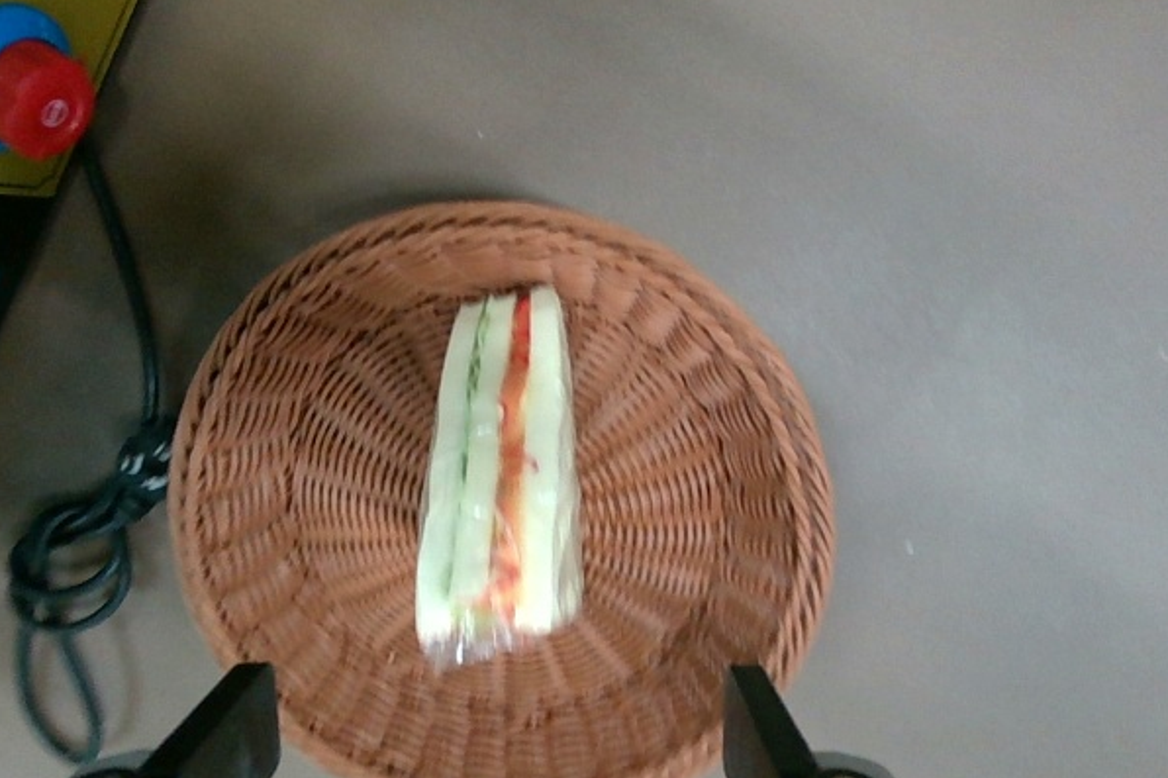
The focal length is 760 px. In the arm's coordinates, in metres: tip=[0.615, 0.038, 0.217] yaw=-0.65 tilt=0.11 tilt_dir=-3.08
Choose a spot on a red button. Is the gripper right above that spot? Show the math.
Red button: at (34, 93)
Going straight down, the gripper lands at: (554, 501)
Gap right in the image ≈ -0.186 m
Gap up in the image ≈ 0.146 m
Image right, in the arm's axes = (cos(yaw), sin(yaw)) = (cos(-0.65), sin(-0.65)) = (0.796, -0.605)
Image up, in the arm's axes = (-sin(yaw), cos(yaw)) = (0.605, 0.796)
Move = gap right · image right + gap up · image up = -0.186 · (0.796, -0.605) + 0.146 · (0.605, 0.796) = (-0.060, 0.229) m
Goal = tip + move = (0.615, 0.038) + (-0.060, 0.229) = (0.555, 0.267) m
Length of the move = √((-0.060)² + 0.229²) = 0.237 m
Lined up (within 0.02 m)? 0.237 ≥ 0.02, so no
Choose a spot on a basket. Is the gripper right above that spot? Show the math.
Basket: at (298, 465)
Going straight down, the gripper lands at: (554, 501)
Gap right in the image ≈ -0.133 m
Gap up in the image ≈ -0.013 m, ignoring height (the point only appears above the landing spot because of the viewpoint)
Image right, in the arm's axes = (cos(yaw), sin(yaw)) = (cos(-0.65), sin(-0.65)) = (0.796, -0.605)
Image up, in the arm's axes = (-sin(yaw), cos(yaw)) = (0.605, 0.796)
Move = gap right · image right + gap up · image up = -0.133 · (0.796, -0.605) + (-0.013) · (0.605, 0.796) = (-0.114, 0.070) m
Goal = tip + move = (0.615, 0.038) + (-0.114, 0.070) = (0.501, 0.108) m
Length of the move = √((-0.114)² + 0.070²) = 0.134 m
Lined up (within 0.02 m)? 0.134 ≥ 0.02, so no
